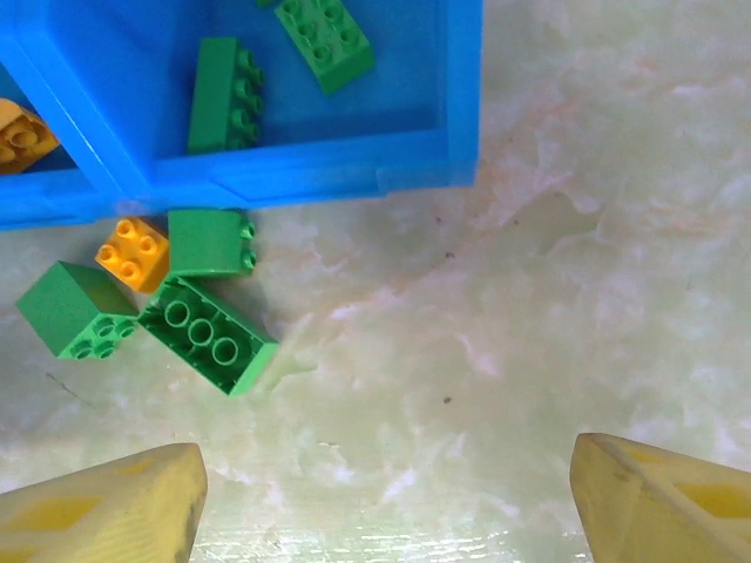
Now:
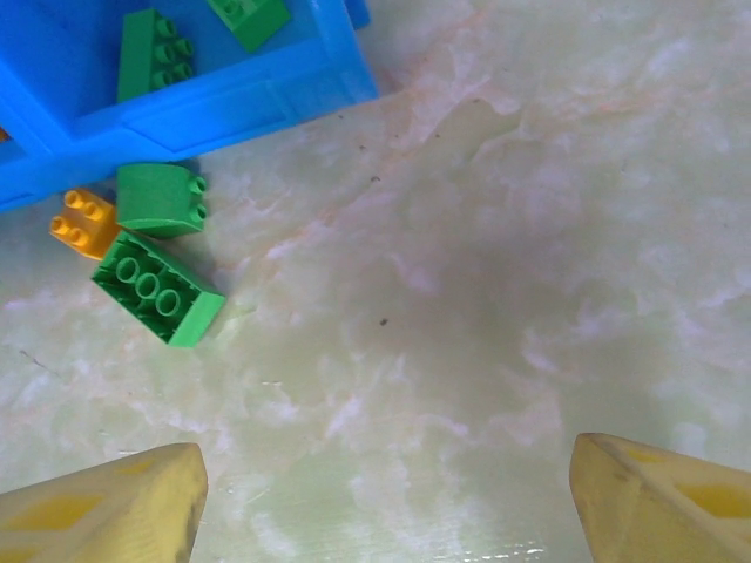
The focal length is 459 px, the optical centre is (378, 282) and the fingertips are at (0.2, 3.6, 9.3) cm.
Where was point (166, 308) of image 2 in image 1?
[223, 357]
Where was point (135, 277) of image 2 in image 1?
[186, 322]
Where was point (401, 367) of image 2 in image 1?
[461, 446]
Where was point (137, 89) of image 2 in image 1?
[213, 127]
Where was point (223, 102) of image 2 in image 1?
[321, 172]
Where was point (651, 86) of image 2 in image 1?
[722, 212]
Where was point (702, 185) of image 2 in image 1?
out of view
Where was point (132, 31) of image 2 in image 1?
[210, 58]
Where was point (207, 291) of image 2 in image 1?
[269, 343]
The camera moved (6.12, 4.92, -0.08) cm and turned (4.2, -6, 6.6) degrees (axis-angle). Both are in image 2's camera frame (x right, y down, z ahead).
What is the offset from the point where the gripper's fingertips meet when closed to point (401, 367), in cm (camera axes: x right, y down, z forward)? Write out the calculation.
Match in image 1: (461, 446)
Lens distortion: small
With the camera's turn undone = (461, 446) rotated by (-4.2, 6, -6.6) degrees = (537, 476)
Shift in x = 537 − 401 = 136 px
Pixels from centre = 537 − 378 = 159 px
Depth = (focal length × move right − pixels from centre × move ahead) ÷ shift = (459 × 6.12 − 159 × (-0.08)) ÷ 136 = (2809.08 − (-12.72)) ÷ 136 = 2821.8 ÷ 136 = 20.7 cm
Right of the camera = (x − centre x) × depth ÷ focal length = (401 − 378) × 20.7 ÷ 459 = 1.0 cm
Down from the camera = (y − centre y) × depth ÷ focal length = (367 − 282) × 20.7 ÷ 459 = 3.8 cm
From the fingertips = (right, down, depth) − fingertips = (1.0, 3.8, 20.7) − (0.2, 3.6, 9.3) = (0.8, 0.2, 11.4) cm
If I closed now, would that point be between the fingertips? no
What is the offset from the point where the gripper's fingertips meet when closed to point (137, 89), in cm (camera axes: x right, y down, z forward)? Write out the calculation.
Match in image 1: (213, 127)
Lens distortion: small
With the camera's turn undone = (213, 127) rotated by (-4.2, 6, -6.6) degrees = (254, 184)
Shift in x = 254 − 137 = 117 px
Pixels from centre = 254 − 378 = -124 px
Depth = (focal length × move right − pixels from centre × move ahead) ÷ shift = (459 × 6.12 − (-124) × (-0.08)) ÷ 117 = (2809.08 − 9.92) ÷ 117 = 2799.16 ÷ 117 = 23.9 cm
Right of the camera ≈ -12.7 cm
Down from the camera ≈ -10.2 cm
From the fingertips = (right, down, depth) − fingertips = (-12.7, -10.2, 23.9) − (0.2, 3.6, 9.3) = (-12.9, -13.8, 14.6) cm
If I closed now, would that point be between the fingertips? no
